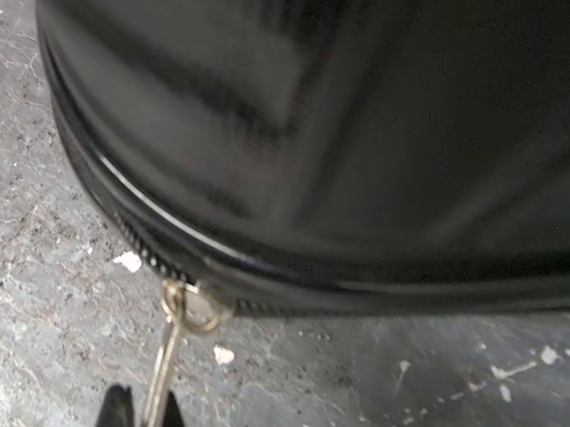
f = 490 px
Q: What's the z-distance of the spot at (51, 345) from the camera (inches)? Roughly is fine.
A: 8 inches.
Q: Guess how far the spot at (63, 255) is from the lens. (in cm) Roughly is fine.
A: 20 centimetres.
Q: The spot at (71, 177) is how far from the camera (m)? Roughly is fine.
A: 0.22 metres.
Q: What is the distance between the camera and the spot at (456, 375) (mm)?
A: 206 millimetres.
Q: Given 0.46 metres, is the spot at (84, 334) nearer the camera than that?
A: Yes.
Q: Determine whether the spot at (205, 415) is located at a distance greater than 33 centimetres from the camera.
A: No.
